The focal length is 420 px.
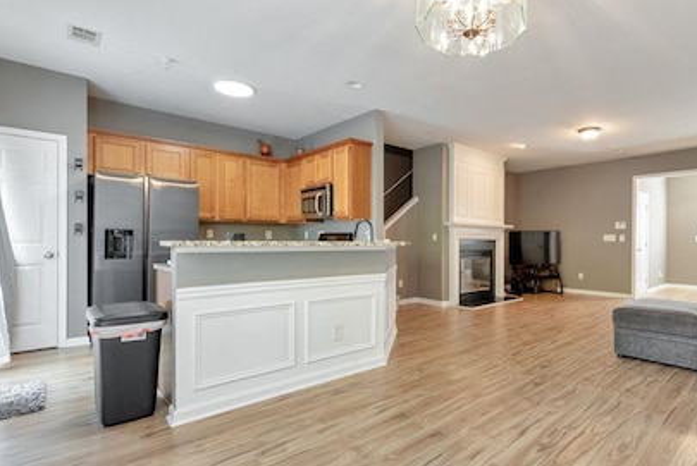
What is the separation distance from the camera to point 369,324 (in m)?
3.46

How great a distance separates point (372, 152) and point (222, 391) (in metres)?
3.30

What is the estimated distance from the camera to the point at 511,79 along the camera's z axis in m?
3.85

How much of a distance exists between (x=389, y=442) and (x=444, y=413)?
18.6 inches

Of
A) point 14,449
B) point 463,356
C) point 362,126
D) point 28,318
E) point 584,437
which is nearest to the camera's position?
point 584,437

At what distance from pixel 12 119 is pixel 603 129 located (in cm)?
645

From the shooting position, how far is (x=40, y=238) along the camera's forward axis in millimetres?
4516

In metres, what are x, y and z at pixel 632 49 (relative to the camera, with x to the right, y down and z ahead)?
(2.28, -1.48, 3.00)

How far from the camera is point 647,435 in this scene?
1.98 m

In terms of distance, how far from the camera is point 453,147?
659cm

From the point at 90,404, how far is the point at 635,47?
4642 mm

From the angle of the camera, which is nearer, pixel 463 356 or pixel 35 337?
pixel 463 356

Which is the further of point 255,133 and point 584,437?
point 255,133

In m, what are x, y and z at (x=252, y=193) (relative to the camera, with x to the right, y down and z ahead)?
(-1.23, -0.54, 6.22)

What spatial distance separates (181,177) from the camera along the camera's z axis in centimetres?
563

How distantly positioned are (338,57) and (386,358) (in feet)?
8.53

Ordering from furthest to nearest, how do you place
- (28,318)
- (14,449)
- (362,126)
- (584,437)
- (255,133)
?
(255,133) > (362,126) > (28,318) > (14,449) > (584,437)

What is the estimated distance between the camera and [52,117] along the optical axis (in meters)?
4.57

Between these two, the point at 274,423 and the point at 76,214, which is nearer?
the point at 274,423

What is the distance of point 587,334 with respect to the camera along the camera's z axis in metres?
4.24

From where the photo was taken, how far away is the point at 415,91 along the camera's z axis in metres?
4.36

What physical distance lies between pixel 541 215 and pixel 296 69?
253 inches

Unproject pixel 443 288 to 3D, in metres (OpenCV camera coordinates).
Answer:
(1.60, 0.90, 6.63)
